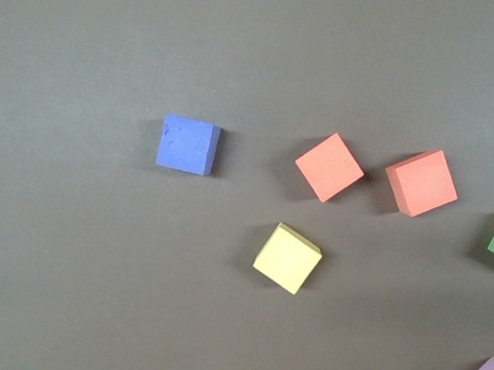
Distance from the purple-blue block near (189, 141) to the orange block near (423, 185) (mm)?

284 mm

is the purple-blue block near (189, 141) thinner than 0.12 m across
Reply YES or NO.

YES

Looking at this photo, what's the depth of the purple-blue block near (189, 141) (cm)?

56.4 cm

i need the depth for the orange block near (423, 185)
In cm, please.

56.9 cm

